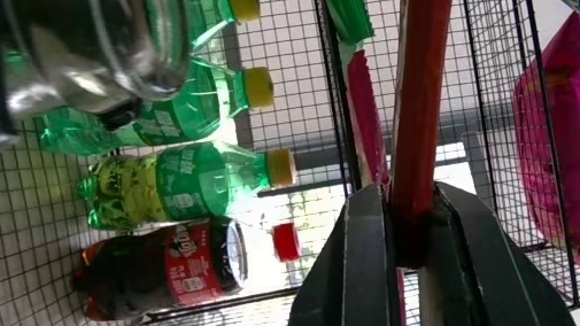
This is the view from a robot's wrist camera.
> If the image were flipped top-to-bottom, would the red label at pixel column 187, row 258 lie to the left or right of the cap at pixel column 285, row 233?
left
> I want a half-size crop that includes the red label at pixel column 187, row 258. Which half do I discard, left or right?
right
